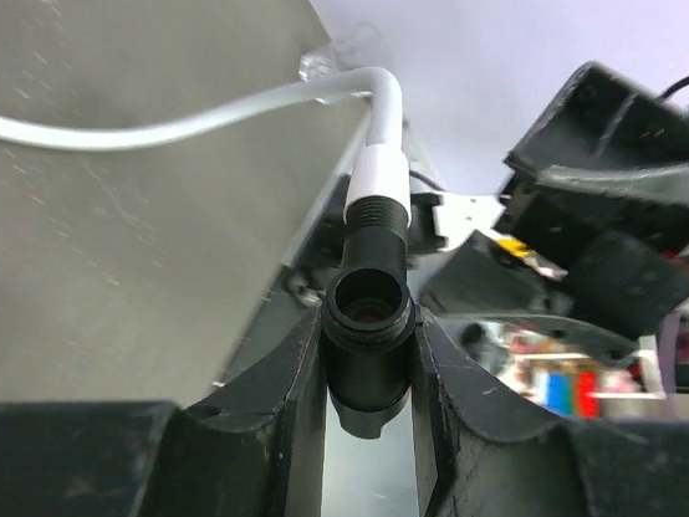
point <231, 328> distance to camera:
48.3 cm
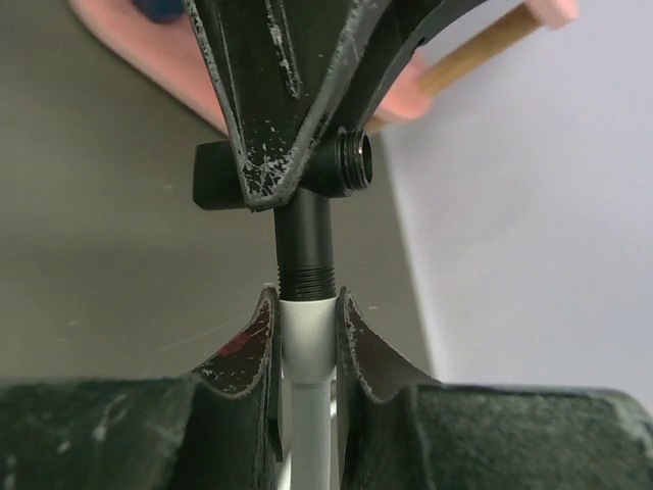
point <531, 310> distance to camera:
58.5 cm
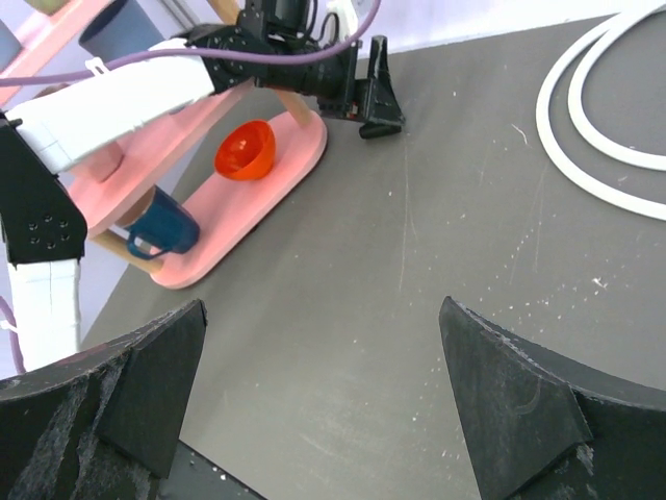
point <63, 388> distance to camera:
7.5 cm
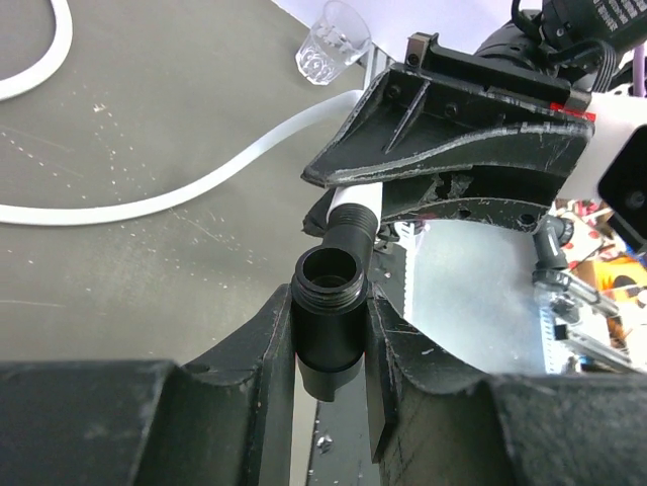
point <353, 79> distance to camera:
66.5 cm
